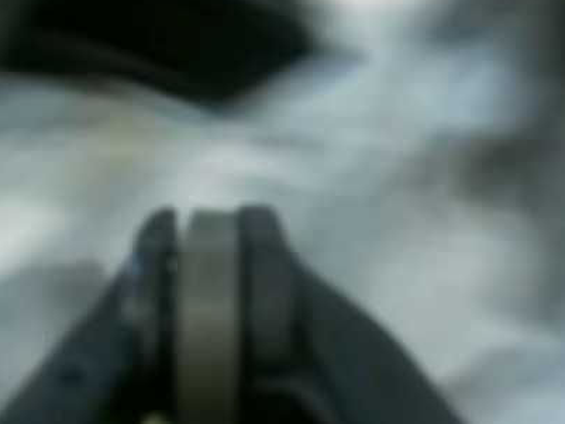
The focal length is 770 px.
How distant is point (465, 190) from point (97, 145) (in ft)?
0.318

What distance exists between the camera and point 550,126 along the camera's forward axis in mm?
184

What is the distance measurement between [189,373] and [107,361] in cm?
1.0

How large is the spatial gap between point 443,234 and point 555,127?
0.034 m

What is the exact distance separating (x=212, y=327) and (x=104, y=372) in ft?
0.046

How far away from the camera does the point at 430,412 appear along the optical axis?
7.7cm

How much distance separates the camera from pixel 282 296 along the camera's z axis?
0.094 metres

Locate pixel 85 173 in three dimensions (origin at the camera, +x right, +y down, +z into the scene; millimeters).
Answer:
(-54, -10, 209)

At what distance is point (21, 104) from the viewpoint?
21.9 cm

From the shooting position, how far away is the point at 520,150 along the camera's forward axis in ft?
0.602

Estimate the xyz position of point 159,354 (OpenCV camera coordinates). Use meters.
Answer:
(-0.015, 0.017, 0.092)

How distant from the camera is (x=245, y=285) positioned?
96mm

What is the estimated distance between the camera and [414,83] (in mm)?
194

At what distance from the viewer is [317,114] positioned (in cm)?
19.7

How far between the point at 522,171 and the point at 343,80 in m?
0.048

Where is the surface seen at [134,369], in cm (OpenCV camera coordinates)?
(-1.7, 1.8, 8.7)

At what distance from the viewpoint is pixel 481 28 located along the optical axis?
0.635 ft
